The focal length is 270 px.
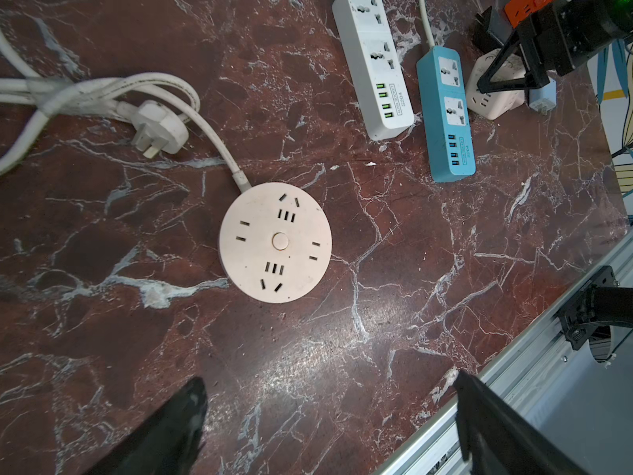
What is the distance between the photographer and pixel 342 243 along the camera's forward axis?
29.4 cm

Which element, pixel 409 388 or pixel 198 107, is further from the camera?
pixel 409 388

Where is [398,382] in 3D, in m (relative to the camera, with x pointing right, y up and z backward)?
(0.097, -0.158, -0.304)

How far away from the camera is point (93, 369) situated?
0.685ft

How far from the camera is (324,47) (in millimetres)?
305

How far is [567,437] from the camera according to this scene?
404 mm

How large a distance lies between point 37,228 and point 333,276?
0.786ft

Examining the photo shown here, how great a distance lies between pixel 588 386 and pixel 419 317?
400mm

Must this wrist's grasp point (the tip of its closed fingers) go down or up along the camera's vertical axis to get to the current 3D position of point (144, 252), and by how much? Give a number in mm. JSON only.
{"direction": "up", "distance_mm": 39}

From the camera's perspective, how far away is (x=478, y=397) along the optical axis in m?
0.081

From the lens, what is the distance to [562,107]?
1.631 feet

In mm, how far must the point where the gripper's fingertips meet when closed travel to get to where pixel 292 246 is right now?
158

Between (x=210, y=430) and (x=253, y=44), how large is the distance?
342 mm

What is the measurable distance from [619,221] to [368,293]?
67.3 cm

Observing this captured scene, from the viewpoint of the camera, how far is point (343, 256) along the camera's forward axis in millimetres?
293

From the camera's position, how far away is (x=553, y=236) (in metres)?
0.446

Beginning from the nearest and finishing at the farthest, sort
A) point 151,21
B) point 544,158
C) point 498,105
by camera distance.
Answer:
point 151,21 → point 498,105 → point 544,158

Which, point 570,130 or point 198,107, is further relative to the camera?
point 570,130

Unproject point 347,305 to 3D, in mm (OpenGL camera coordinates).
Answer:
(35, -70, -290)

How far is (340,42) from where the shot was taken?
0.314 meters

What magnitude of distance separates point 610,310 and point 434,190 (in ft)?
1.258

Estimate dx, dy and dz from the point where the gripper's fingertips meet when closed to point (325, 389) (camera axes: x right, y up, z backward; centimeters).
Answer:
(0.5, -9.5, -17.7)

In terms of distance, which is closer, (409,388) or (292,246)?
(292,246)

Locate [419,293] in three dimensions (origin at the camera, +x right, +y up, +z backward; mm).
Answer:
(131, -66, -327)

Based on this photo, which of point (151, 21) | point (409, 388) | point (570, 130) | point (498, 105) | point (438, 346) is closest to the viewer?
point (151, 21)

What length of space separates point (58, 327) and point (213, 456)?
0.153m

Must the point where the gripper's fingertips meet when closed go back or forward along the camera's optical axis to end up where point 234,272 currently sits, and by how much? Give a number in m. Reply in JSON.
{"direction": "forward", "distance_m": 0.130}
